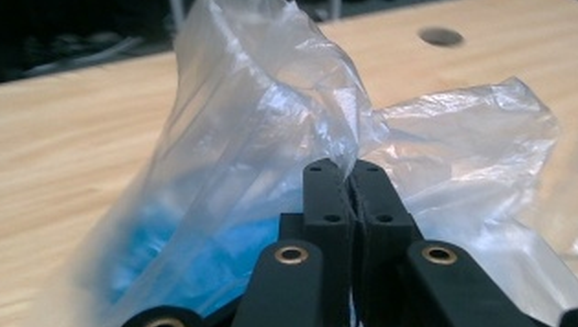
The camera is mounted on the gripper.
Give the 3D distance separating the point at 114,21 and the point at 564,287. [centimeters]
200.1
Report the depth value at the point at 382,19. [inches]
19.0
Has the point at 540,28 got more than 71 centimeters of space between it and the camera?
No.
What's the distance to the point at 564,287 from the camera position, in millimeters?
203
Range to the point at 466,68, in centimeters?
39.0
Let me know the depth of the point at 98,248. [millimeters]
234
